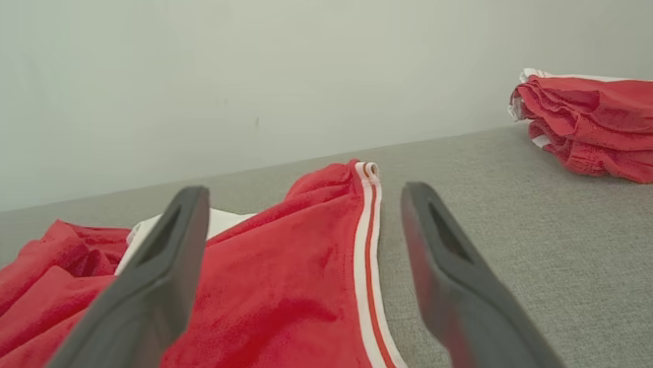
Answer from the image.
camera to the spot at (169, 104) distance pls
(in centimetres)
63.4 cm

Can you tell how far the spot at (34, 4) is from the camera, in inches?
23.1 in

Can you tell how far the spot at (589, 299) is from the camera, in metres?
0.253 m

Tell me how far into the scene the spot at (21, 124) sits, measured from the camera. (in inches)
25.7 in

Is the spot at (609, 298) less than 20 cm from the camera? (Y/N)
N

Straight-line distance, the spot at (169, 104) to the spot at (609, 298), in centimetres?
54.9 cm

